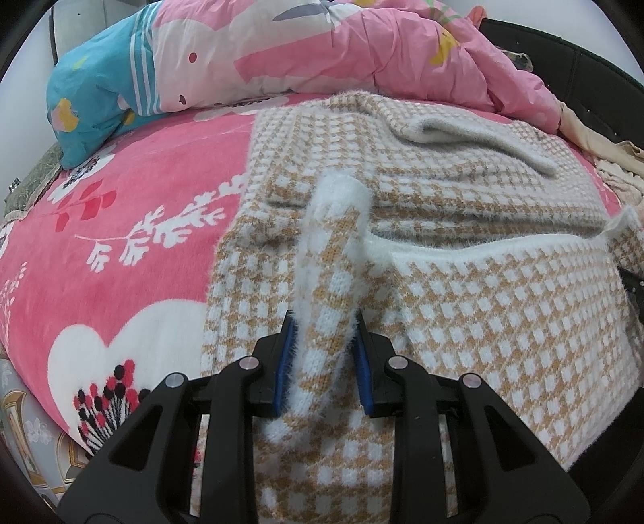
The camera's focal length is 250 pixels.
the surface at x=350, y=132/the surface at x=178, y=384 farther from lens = The surface at x=350, y=132
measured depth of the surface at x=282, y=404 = 7 centimetres
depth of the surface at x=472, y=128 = 17 centimetres
